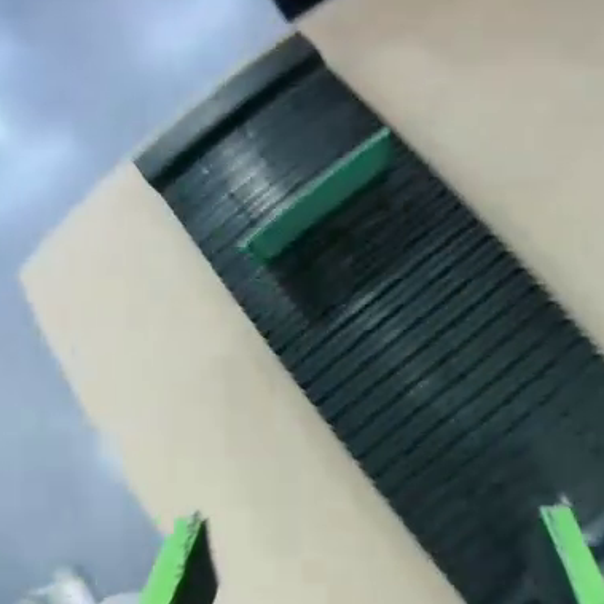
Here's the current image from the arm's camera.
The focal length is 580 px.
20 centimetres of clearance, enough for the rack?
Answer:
Yes.
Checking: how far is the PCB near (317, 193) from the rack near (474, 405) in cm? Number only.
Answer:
17.5
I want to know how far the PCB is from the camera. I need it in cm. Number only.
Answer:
37.4
